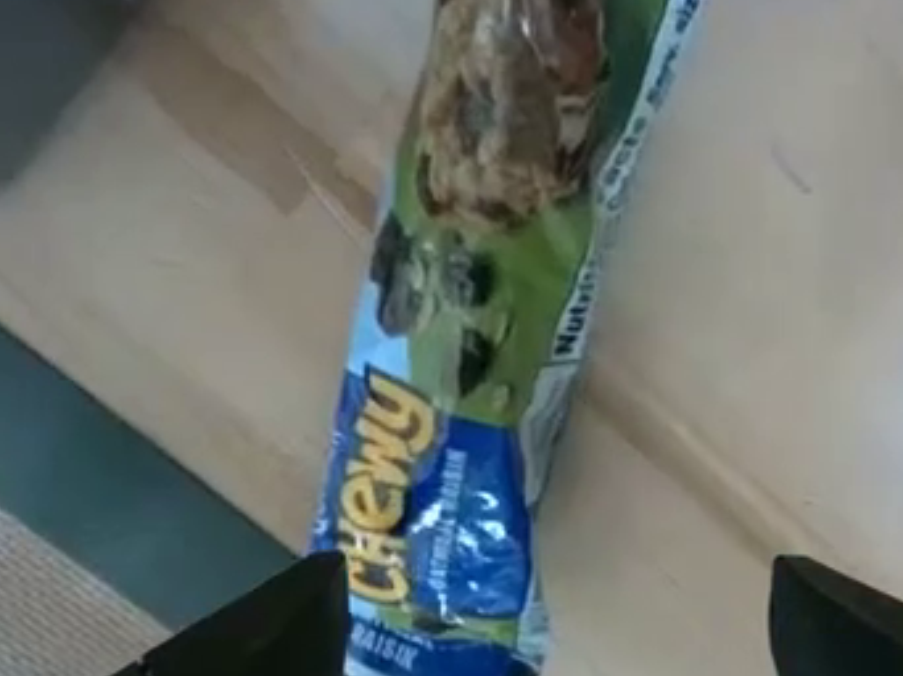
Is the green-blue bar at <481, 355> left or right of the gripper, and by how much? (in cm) left: 1.0
